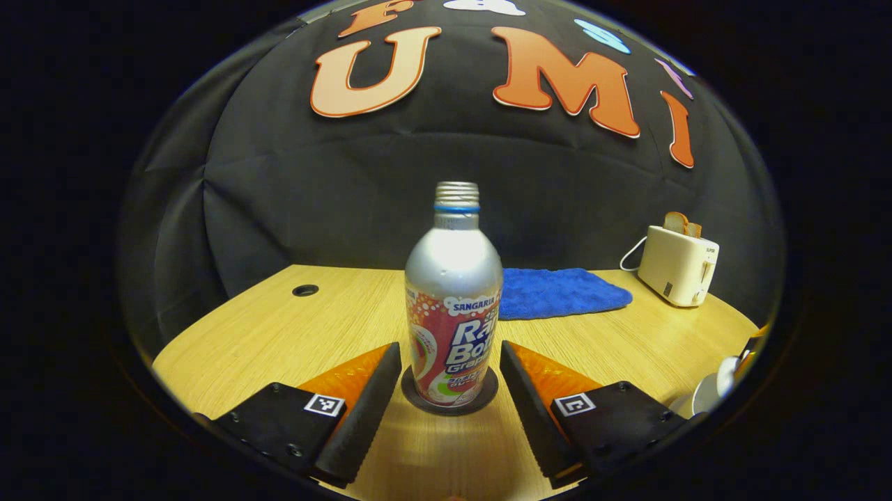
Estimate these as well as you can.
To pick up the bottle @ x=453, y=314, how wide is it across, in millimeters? Roughly 51 millimeters
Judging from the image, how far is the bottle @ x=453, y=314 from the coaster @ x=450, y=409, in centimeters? Roughly 12.1 centimeters
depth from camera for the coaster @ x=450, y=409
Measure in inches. Roughly 5.8 inches
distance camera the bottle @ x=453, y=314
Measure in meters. Roughly 0.111 meters
